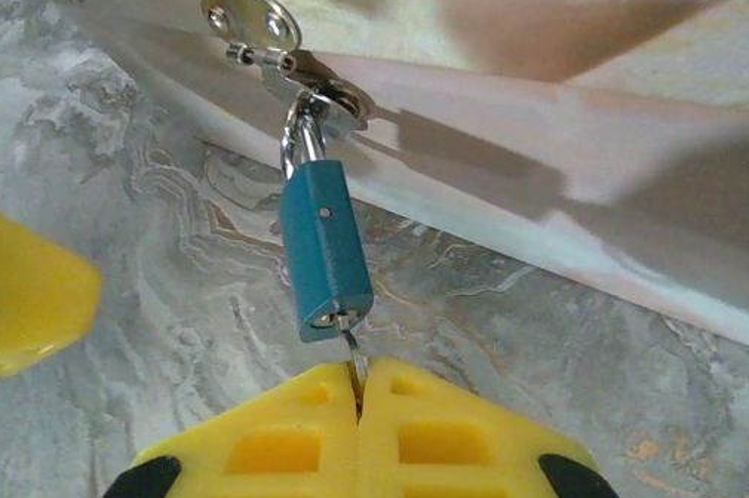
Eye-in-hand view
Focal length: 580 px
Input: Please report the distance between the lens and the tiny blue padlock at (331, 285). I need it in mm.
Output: approx. 87 millimeters
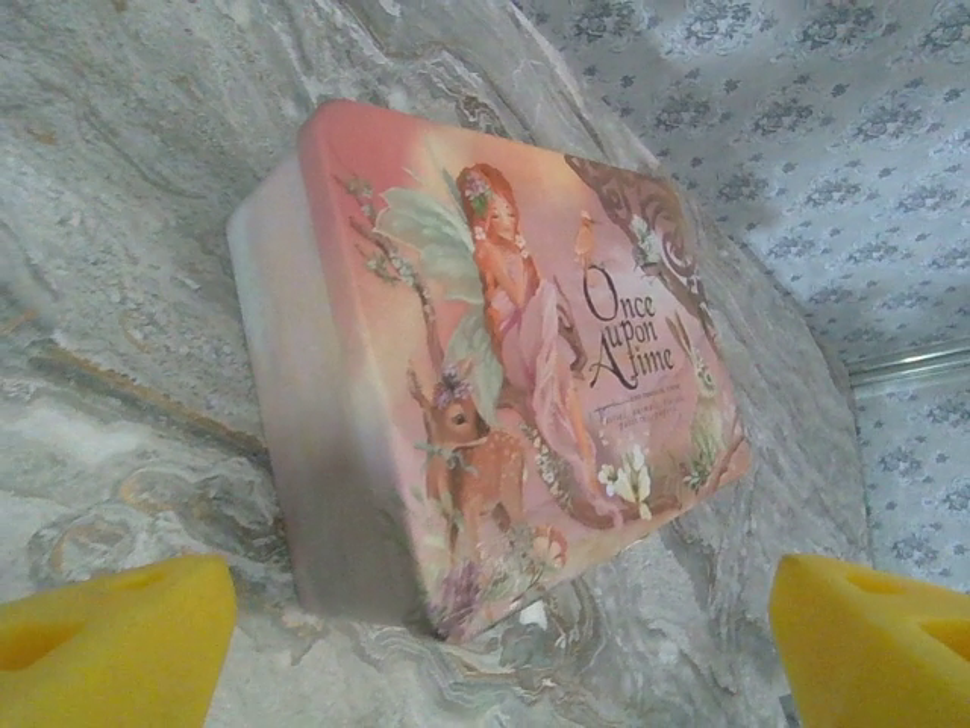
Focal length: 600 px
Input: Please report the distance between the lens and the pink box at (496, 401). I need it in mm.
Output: approx. 211 millimeters
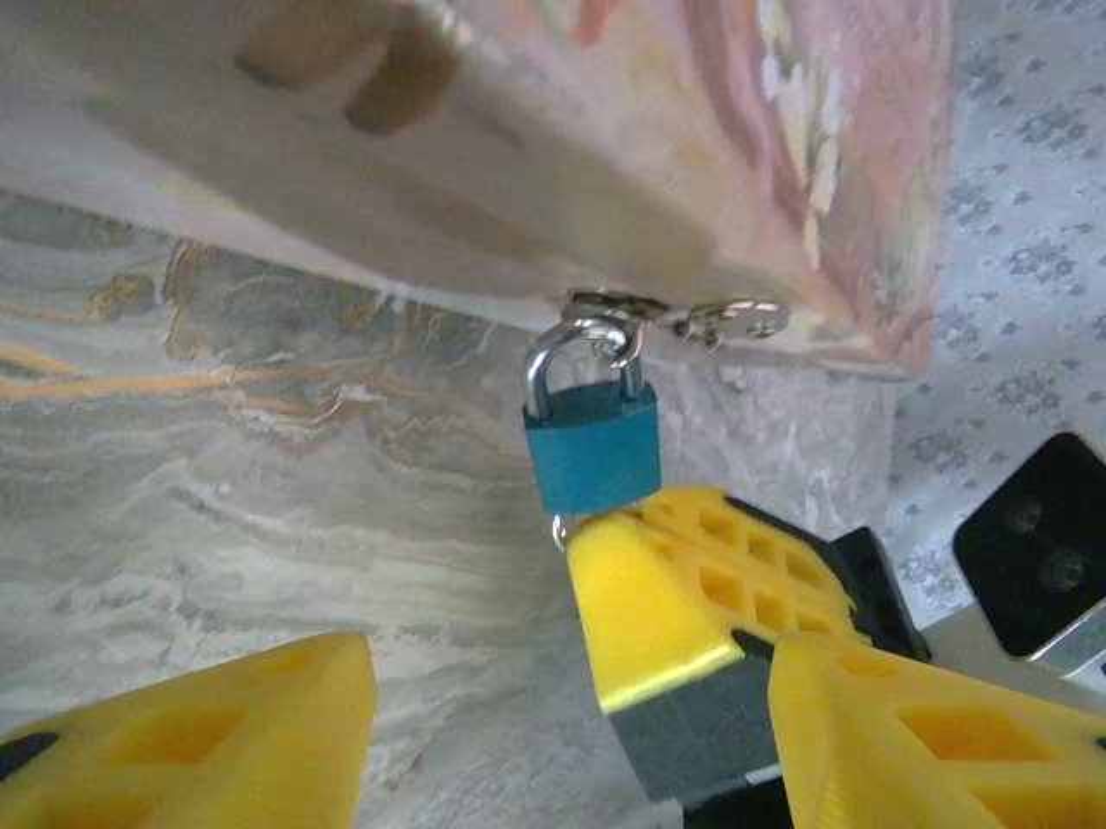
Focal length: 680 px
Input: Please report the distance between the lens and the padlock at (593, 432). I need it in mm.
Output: approx. 119 millimeters
